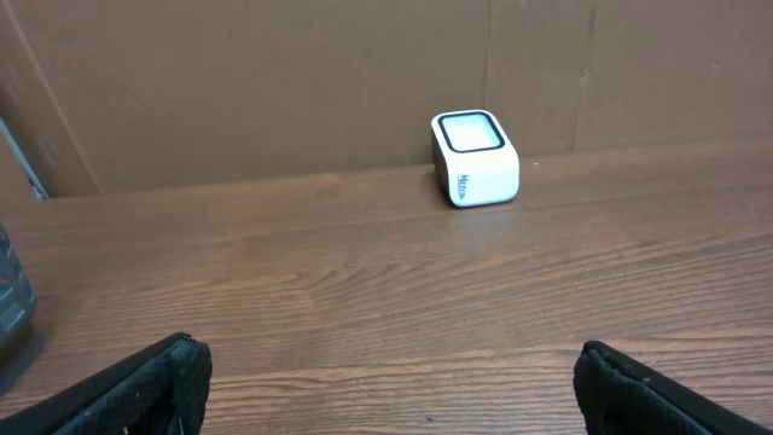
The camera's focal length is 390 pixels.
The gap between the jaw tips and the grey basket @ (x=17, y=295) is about 35.9 cm.
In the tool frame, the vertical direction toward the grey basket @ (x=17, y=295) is down.
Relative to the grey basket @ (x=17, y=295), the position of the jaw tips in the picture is lower.
